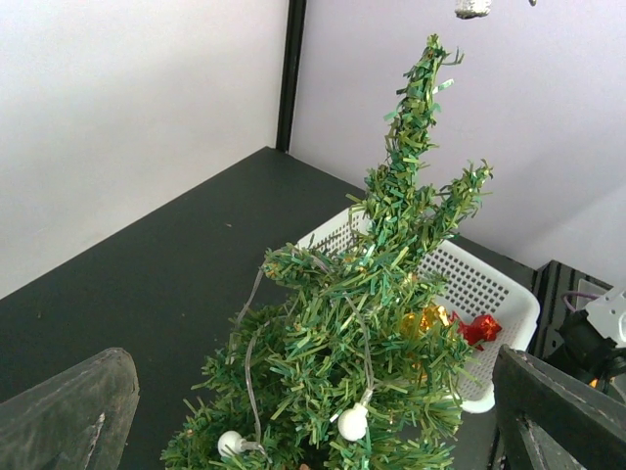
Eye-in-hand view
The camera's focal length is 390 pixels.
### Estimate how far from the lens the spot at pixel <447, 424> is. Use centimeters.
22.1 centimeters.

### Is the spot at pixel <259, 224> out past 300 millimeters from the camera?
Yes.

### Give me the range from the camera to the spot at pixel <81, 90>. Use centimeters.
54.3 centimeters.

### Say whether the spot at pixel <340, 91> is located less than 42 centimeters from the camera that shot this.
No.

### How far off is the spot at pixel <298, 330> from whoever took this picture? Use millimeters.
187 millimeters.

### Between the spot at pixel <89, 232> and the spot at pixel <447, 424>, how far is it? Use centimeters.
66.1 centimeters.

